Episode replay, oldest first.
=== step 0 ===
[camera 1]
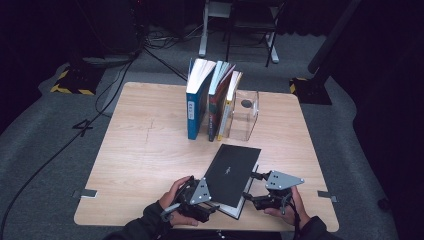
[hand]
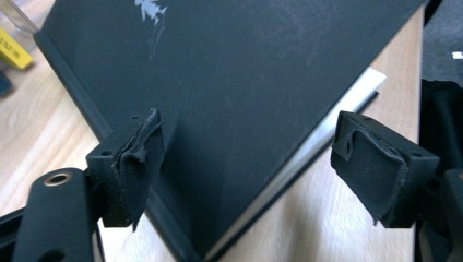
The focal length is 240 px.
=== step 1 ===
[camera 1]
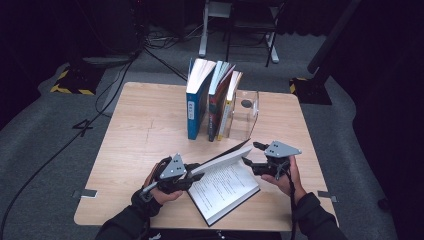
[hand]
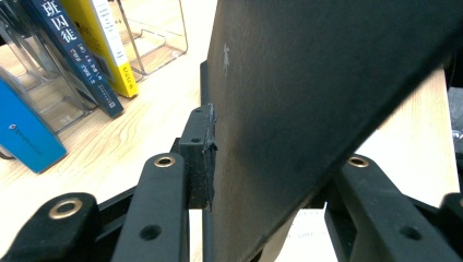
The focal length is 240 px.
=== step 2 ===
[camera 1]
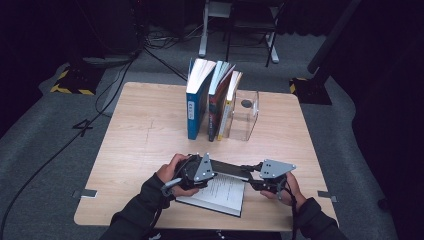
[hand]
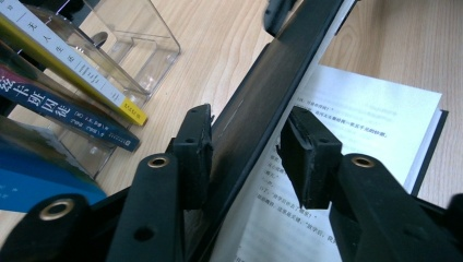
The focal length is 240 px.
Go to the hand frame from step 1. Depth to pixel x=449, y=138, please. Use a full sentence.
Pixel x=449, y=138 appears at a camera distance of 8.7 in.

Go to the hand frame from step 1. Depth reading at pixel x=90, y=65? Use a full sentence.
The photo places pixel x=90, y=65 at a depth of 7.9 in.

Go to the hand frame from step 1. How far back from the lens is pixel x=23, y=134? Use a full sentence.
Pixel x=23, y=134 appears at a camera distance of 7.0 in.

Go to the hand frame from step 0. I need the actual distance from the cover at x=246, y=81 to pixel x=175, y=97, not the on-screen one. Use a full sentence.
The cover at x=246, y=81 and pixel x=175, y=97 sit about 1.3 in from each other.

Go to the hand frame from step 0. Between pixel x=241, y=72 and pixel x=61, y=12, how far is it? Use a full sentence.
A string stretched from pixel x=61, y=12 to pixel x=241, y=72 would measure 6.6 in.

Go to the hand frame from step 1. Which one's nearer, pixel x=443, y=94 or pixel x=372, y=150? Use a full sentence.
Looking at pixel x=443, y=94 and pixel x=372, y=150, the camera sits closer to pixel x=372, y=150.

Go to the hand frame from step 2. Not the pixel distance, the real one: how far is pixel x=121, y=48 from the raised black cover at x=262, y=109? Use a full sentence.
The estimated distance from the raised black cover at x=262, y=109 to pixel x=121, y=48 is 13.8 in.

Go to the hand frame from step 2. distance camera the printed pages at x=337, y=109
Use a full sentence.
From the lens, the printed pages at x=337, y=109 are about 8.3 in away.

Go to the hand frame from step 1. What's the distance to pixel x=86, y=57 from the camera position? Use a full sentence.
Seen from the camera, pixel x=86, y=57 lies at a depth of 7.7 in.

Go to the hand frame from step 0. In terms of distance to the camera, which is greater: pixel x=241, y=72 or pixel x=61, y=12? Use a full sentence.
Measured from the camera, the farther of pixel x=241, y=72 and pixel x=61, y=12 is pixel x=61, y=12.

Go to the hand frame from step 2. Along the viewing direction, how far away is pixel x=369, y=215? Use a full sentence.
In camera coordinates, pixel x=369, y=215 has a depth of 2.1 in.

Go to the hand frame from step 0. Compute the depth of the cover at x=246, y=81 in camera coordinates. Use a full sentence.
The distance from the camera to the cover at x=246, y=81 comes out to 3.5 in.

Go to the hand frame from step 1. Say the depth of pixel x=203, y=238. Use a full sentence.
Along the camera's viewing axis, pixel x=203, y=238 is 6.2 in out.

